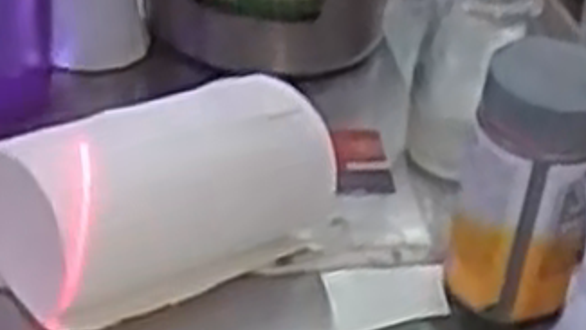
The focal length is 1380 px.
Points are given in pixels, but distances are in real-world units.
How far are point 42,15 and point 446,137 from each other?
0.654ft

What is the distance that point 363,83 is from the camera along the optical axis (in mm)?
736

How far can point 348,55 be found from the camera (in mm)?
712

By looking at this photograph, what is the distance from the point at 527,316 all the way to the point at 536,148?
0.253 ft

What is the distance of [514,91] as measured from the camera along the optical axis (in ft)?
1.693

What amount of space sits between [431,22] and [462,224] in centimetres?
12.7

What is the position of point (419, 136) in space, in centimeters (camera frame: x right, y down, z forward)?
(6.0, -1.4, 65.8)

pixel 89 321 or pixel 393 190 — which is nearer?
pixel 89 321

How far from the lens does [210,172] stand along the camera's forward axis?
1.882 ft

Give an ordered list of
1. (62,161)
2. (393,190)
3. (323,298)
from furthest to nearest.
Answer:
(393,190) → (323,298) → (62,161)

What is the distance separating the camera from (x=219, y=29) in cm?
69.8

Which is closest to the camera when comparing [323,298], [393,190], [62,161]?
[62,161]

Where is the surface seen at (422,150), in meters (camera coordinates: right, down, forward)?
(0.062, -0.007, 0.658)

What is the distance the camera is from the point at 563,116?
0.517 metres

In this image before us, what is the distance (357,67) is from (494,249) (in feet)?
0.659

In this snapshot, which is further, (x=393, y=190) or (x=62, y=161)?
(x=393, y=190)

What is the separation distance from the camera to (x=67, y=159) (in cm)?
51.2

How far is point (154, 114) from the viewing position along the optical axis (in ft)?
1.842

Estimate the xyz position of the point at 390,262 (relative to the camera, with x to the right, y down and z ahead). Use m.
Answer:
(0.042, 0.042, 0.596)

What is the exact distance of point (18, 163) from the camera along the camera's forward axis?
51.1cm

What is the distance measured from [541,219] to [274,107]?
117mm

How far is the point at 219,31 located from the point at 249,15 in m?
0.018
